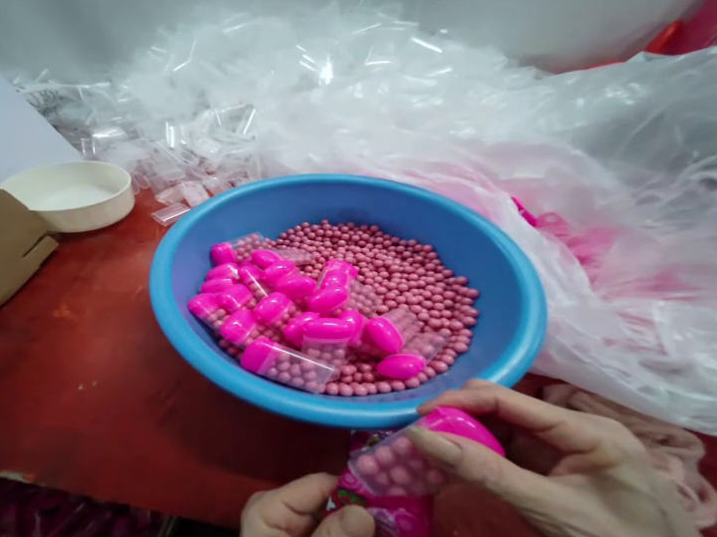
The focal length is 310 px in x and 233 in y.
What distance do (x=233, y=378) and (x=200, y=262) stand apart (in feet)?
0.581

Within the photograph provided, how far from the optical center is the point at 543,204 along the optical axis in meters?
0.464

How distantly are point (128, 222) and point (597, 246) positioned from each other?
59.9cm

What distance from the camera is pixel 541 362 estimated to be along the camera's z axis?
1.081ft

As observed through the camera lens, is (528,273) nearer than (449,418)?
No

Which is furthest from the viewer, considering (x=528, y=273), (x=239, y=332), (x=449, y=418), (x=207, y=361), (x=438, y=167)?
(x=438, y=167)

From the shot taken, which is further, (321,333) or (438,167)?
(438,167)

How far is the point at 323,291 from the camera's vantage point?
293 mm

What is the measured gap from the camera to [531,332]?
0.271m

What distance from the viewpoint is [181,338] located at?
7.88 inches

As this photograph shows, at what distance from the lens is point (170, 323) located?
0.206 meters

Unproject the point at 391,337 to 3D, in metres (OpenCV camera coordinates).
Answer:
(0.024, 0.076, 0.279)

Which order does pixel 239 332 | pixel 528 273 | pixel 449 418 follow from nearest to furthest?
pixel 449 418, pixel 239 332, pixel 528 273

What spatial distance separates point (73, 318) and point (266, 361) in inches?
10.15

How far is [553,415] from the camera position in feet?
0.541

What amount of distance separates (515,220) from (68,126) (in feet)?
2.405

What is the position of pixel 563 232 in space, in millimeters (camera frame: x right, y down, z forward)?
(236, -58, 463)

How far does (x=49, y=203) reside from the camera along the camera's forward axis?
36.7cm

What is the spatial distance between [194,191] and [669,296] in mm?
557

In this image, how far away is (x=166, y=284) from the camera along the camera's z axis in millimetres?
230

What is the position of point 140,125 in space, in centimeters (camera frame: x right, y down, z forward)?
(-38.2, -34.1, 47.8)

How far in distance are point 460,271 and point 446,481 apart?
25.1cm

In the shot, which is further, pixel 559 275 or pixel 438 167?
pixel 438 167
